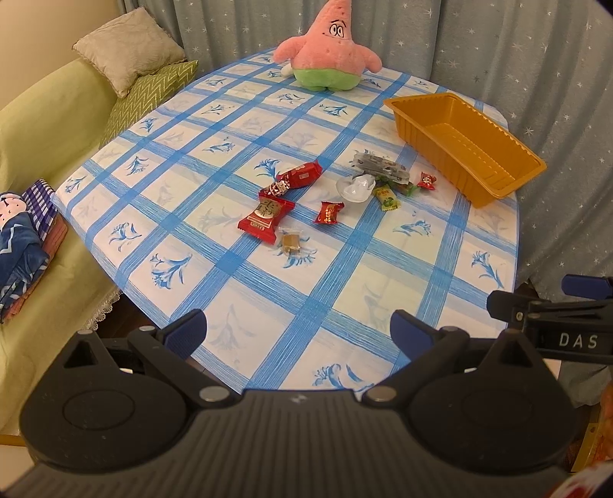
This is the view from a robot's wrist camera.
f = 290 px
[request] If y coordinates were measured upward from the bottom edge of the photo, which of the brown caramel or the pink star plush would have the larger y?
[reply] the pink star plush
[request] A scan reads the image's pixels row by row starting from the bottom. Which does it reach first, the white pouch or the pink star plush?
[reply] the white pouch
